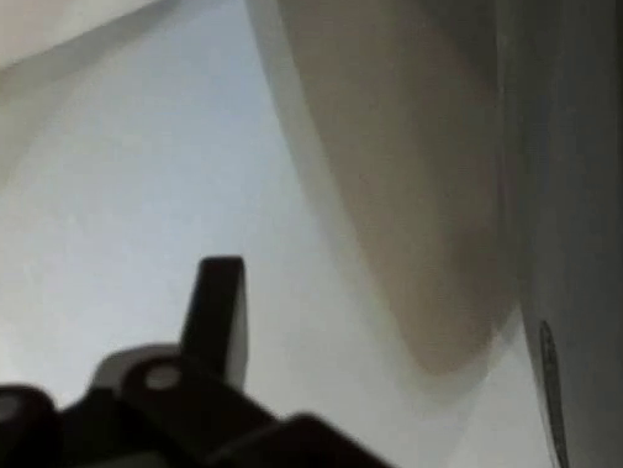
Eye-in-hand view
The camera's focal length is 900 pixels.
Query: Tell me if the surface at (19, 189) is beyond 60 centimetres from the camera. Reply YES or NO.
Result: NO
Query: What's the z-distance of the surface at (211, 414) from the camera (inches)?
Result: 4 inches
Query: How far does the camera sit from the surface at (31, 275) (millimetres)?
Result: 335 millimetres
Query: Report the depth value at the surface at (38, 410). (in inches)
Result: 4 inches
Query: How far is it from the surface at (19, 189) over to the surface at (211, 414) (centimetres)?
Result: 24 centimetres
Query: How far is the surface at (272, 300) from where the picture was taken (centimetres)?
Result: 42 centimetres
